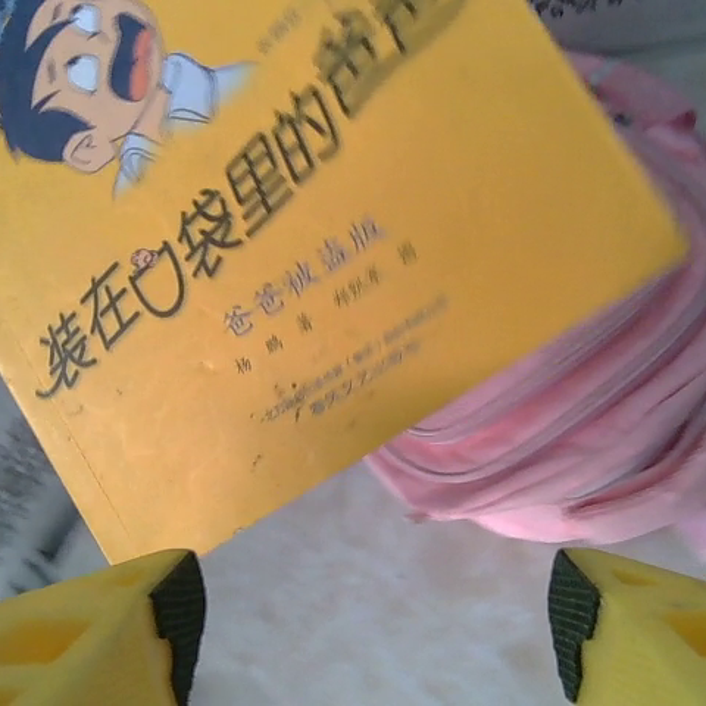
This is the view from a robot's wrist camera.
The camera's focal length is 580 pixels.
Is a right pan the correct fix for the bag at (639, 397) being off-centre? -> yes
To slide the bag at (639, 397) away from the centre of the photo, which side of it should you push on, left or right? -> left
